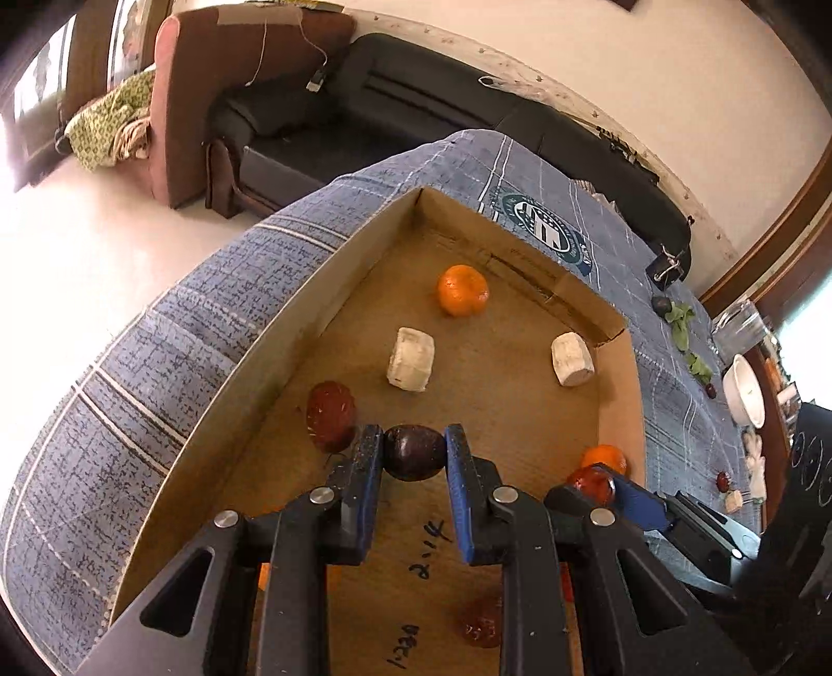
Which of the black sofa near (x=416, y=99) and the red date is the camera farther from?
the black sofa
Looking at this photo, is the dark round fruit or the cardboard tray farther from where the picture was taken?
the cardboard tray
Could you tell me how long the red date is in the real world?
around 3.0 centimetres
